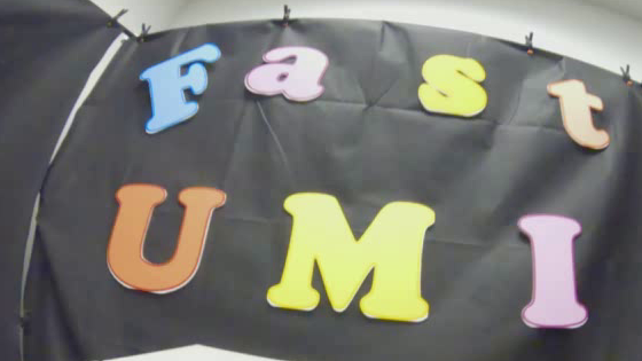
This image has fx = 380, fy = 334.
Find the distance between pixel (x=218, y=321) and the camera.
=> 72.8 centimetres
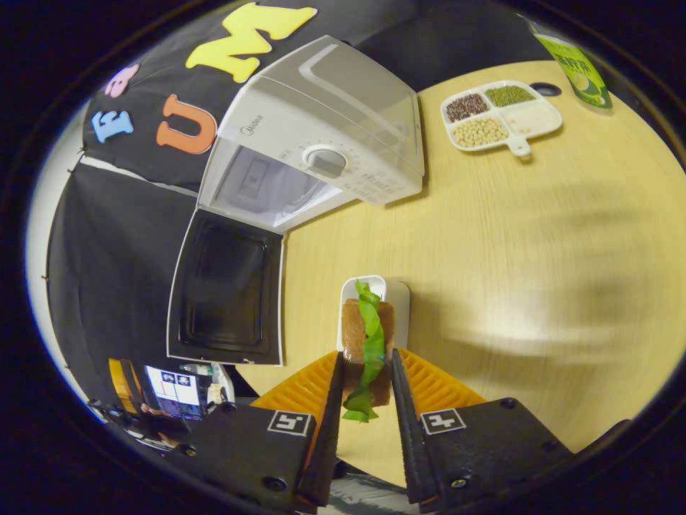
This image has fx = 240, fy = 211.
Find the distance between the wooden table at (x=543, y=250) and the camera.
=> 14.2 centimetres
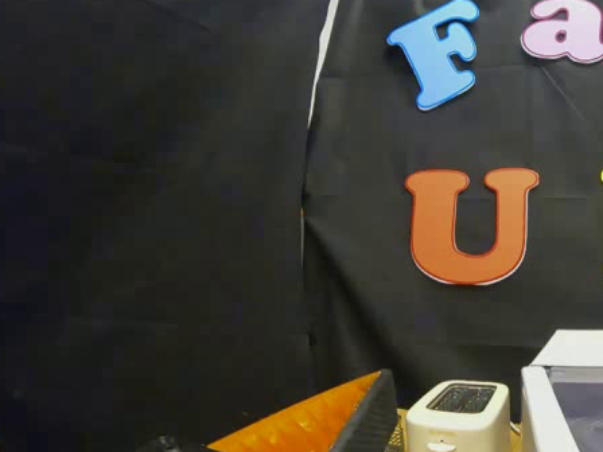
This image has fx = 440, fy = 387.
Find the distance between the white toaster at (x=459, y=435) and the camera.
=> 43.9 centimetres
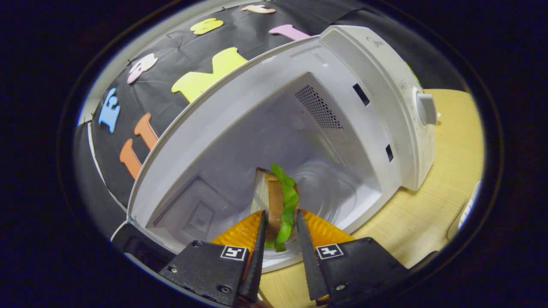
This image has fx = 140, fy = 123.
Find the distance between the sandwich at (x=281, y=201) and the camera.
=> 12.0 centimetres
